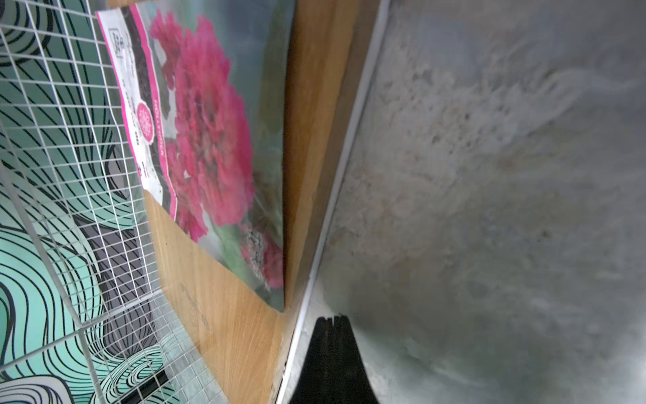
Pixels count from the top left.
* **the point at column 152, row 71 compared to the point at column 361, row 188, nearer:** the point at column 361, row 188
* **the point at column 278, row 356 depth from viewpoint:** 12.2 cm
* **depth at the point at column 361, row 187:** 7.9 cm
* **straight-line distance the point at column 222, row 348 to the point at column 315, row 267:** 13.1 cm
* **Euclidean distance the point at column 278, row 356 to the point at column 361, row 188:** 10.0 cm
* **the point at column 453, row 190 distance from viewpoint:** 6.3 cm
* **the point at column 222, row 348 camera distance:** 17.4 cm
